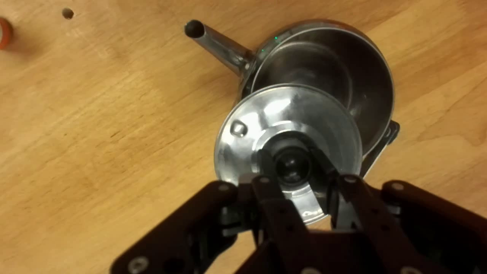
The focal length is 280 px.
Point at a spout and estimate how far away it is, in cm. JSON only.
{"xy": [230, 52], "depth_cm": 19.6}
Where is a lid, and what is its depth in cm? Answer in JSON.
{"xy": [286, 109], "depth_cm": 17.5}
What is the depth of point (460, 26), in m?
0.246
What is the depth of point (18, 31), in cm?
24.8
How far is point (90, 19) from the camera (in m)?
0.245
